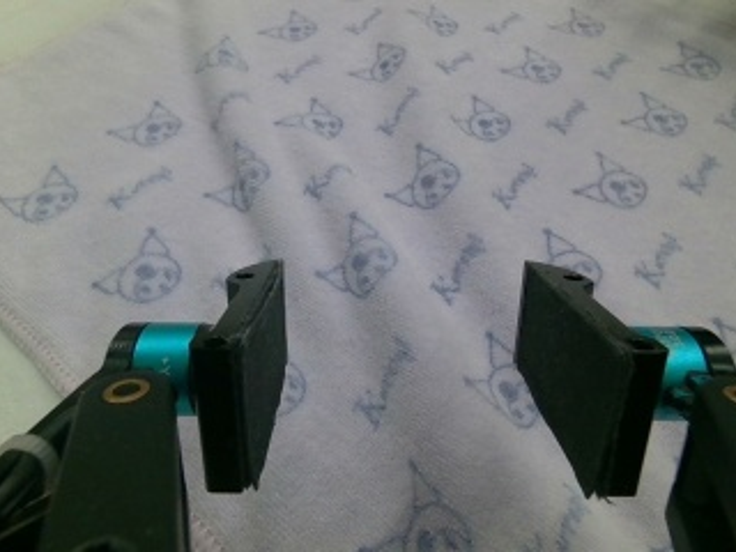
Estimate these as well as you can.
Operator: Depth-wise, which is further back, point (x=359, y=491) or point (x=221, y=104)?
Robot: Point (x=221, y=104).
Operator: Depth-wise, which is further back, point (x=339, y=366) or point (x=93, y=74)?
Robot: Point (x=93, y=74).
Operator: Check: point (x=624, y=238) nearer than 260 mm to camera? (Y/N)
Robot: Y.
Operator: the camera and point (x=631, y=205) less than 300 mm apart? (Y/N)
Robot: Y.
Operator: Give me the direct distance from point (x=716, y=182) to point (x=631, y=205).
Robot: About 41 mm.
